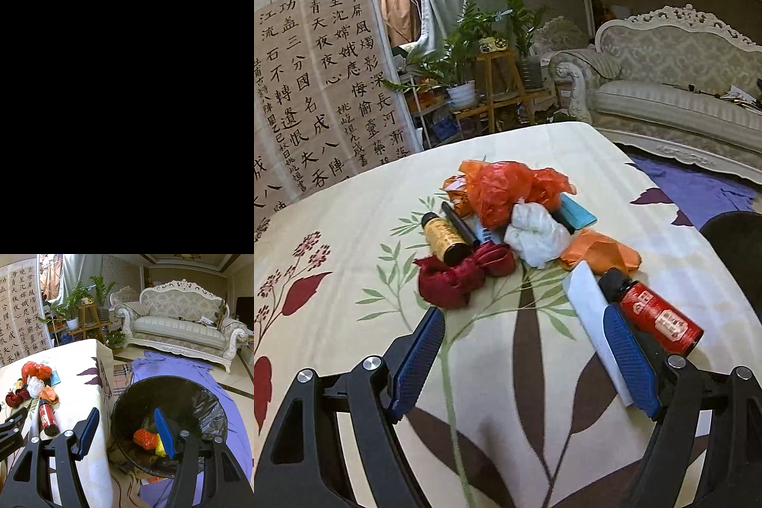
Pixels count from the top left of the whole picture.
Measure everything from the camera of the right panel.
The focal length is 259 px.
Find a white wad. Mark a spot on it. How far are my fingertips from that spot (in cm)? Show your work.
Where the fingertips would meet: pixel (523, 311), depth: about 13.1 cm
White wad: pixel (538, 235), depth: about 17.2 cm
Ahead = object depth - fingertip depth = 17.2 - 13.1 = 4.1 cm
Right of the fingertips: about 1.0 cm
Down from the fingertips: about -4.1 cm
Total distance = sqrt(ahead^2 + right^2 + down^2) = sqrt(4.1^2 + 1.0^2 + (-4.1)^2) = 5.9 cm
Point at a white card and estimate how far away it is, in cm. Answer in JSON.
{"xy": [588, 302], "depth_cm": 14.7}
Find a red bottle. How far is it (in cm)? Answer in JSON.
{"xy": [658, 315], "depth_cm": 12.2}
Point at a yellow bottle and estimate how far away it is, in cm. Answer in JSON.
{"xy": [443, 239], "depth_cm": 19.3}
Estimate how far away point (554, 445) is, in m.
0.101
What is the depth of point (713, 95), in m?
1.229
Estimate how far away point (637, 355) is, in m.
0.078
